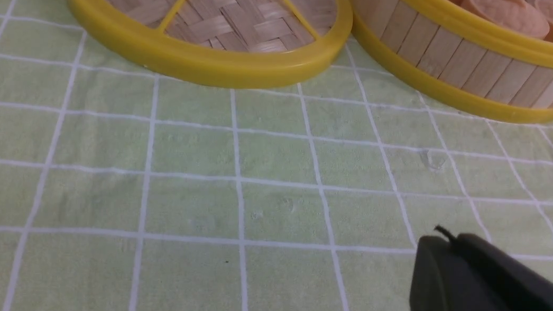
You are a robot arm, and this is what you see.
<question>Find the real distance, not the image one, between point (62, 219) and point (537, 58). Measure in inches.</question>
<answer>Roughly 12.0 in.</answer>
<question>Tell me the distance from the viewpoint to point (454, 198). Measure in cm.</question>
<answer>Roughly 29.4 cm.</answer>
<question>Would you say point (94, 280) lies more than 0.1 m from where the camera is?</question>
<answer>Yes.</answer>
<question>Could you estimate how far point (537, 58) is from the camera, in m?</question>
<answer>Roughly 0.321 m.</answer>
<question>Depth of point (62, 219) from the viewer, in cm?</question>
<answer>Roughly 21.5 cm.</answer>
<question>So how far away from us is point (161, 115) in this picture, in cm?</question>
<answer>Roughly 27.6 cm.</answer>
